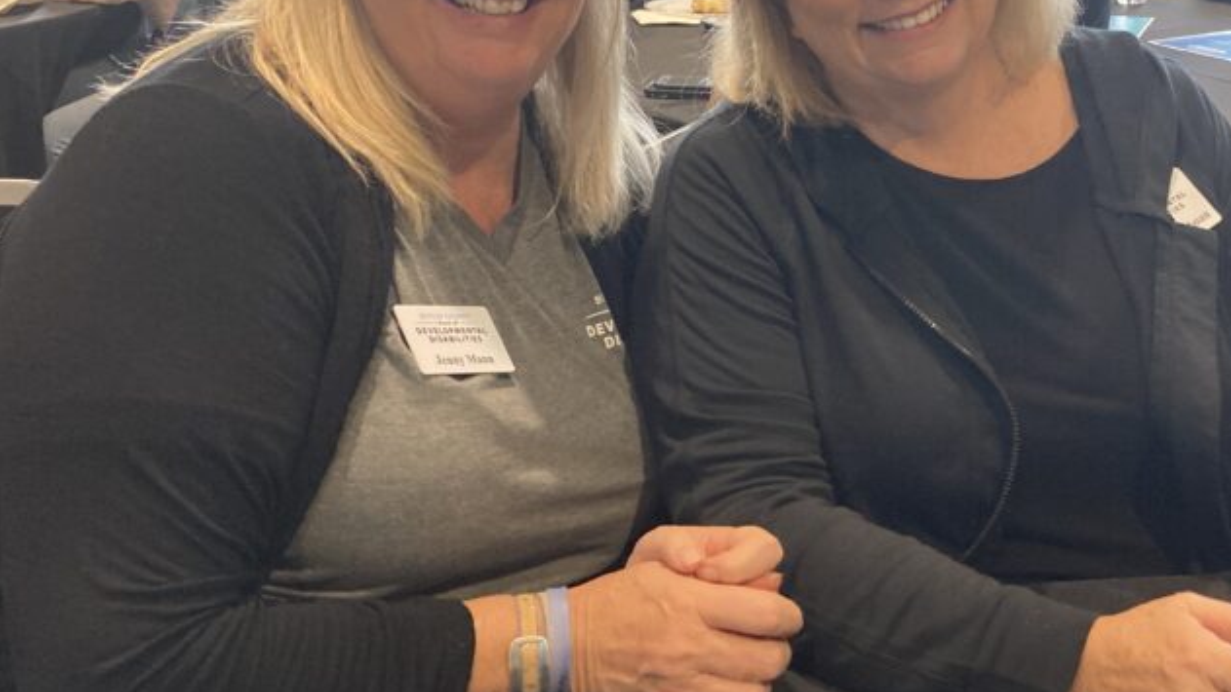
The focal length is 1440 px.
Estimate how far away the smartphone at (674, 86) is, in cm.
256.8
